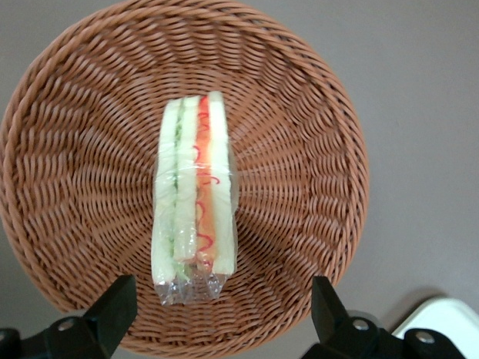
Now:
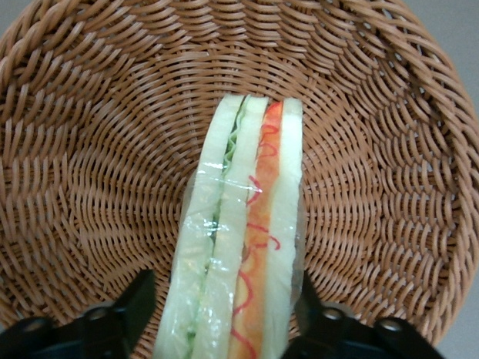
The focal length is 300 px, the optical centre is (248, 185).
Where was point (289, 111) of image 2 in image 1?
[213, 99]
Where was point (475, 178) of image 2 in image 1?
[345, 111]
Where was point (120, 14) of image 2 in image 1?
[84, 65]
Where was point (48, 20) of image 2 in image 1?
[38, 80]
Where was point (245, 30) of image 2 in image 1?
[172, 54]
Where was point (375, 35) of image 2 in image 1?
[253, 36]
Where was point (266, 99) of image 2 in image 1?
[198, 97]
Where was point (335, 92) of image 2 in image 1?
[247, 80]
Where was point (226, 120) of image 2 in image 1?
[172, 116]
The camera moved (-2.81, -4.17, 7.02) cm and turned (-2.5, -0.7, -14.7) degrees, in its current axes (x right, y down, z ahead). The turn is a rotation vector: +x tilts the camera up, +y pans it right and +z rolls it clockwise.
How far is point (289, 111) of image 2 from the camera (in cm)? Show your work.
In image 1: (213, 99)
Lens distortion: small
With the camera's turn undone = (213, 99) rotated by (2.5, 0.7, 14.7) degrees = (241, 79)
Shift in x = 241 − 289 = -48 px
Pixels from centre = 241 − 248 = -7 px
Depth = (focal length × move right − pixels from centre × move ahead) / shift = (300 × (-2.81) − (-7) × 7.02) / (-48) = (-843 − (-49.14)) / (-48) = -793.86 / (-48) = 16.5 cm
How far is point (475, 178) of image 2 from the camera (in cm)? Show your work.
In image 1: (345, 111)
Lens distortion: small
With the camera's turn undone = (345, 111) rotated by (2.5, 0.7, 14.7) degrees = (368, 125)
Shift in x = 368 − 475 = -107 px
Pixels from centre = 368 − 248 = 120 px
Depth = (focal length × move right − pixels from centre × move ahead) / shift = (300 × (-2.81) − 120 × 7.02) / (-107) = (-843 − 842.4) / (-107) = -1685.4 / (-107) = 15.8 cm
